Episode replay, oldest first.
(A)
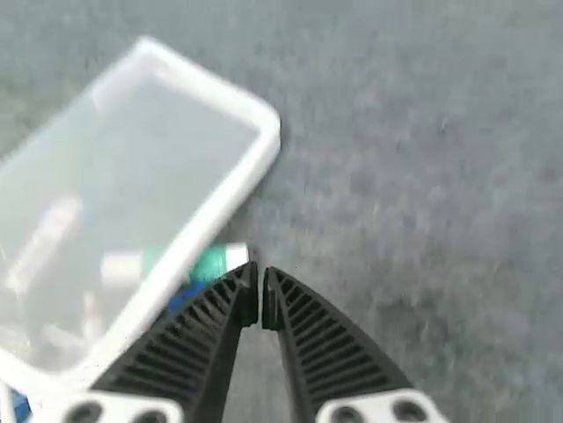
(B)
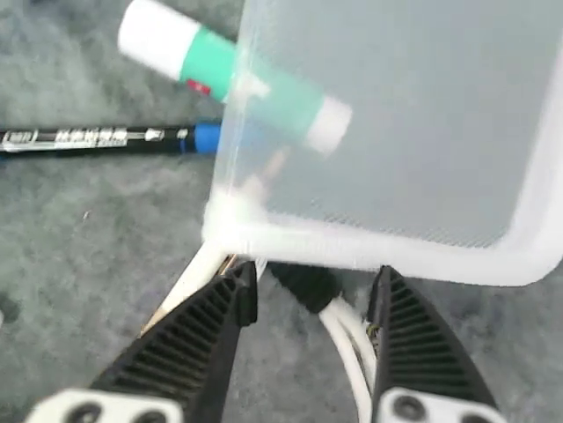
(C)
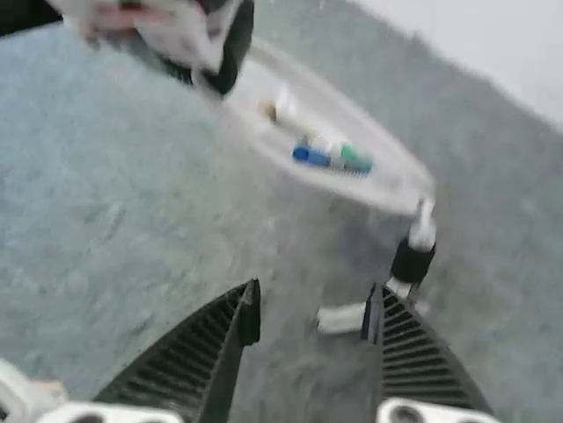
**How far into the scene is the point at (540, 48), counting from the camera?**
Around 16.7in.

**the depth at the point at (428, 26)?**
Approximately 20.1in.

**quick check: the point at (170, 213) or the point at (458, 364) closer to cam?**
The point at (458, 364) is the nearer one.

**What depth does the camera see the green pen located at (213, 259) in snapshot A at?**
It's 9.6in away.

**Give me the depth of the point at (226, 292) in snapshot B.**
Approximately 4.6in.

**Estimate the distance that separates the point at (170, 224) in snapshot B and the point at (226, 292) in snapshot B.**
That's roughly 2.2in.

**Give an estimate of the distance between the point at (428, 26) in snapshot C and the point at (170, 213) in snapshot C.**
roughly 16.0in

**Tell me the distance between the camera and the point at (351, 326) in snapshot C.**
Approximately 10.6in.

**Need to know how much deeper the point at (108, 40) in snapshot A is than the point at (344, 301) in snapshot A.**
6.4in, approximately.

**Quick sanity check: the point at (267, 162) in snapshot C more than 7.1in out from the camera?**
Yep

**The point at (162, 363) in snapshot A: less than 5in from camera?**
Yep

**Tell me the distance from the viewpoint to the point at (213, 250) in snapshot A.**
About 9.7in from the camera.

